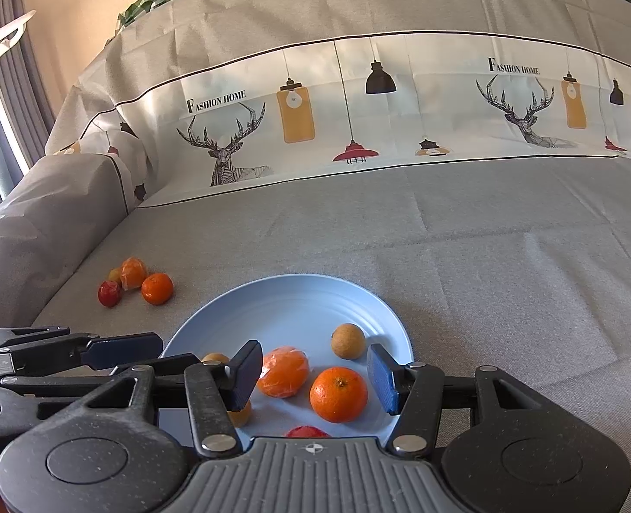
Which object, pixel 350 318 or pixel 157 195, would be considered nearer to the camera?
pixel 350 318

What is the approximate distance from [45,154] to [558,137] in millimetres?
1178

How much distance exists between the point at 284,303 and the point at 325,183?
0.860 ft

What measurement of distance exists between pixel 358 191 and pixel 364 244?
0.417 ft

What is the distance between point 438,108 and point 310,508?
0.644 meters

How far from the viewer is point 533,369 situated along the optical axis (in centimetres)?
19.7

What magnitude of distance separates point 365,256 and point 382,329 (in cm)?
11.6

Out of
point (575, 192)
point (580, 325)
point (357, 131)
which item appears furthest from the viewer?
point (357, 131)

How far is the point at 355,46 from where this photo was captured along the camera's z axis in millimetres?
518

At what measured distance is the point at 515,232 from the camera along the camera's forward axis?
0.325 metres

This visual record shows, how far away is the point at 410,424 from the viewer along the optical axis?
2.47 inches

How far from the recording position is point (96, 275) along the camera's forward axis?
403 mm

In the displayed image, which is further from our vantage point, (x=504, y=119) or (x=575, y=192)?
(x=504, y=119)

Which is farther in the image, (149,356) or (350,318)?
(350,318)

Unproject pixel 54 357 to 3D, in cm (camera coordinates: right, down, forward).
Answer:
(-14.8, 5.5, 13.4)

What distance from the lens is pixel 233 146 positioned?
2.012 ft

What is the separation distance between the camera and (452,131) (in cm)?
55.2

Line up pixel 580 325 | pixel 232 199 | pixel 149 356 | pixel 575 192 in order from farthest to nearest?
pixel 232 199, pixel 575 192, pixel 580 325, pixel 149 356

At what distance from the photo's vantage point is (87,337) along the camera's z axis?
0.498 ft

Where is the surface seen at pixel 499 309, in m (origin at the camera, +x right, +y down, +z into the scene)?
(0.161, 0.044, 0.250)

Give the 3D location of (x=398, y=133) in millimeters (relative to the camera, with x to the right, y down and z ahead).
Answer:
(154, -231, 567)

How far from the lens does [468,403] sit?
0.080 m

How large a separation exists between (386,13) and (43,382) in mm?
694
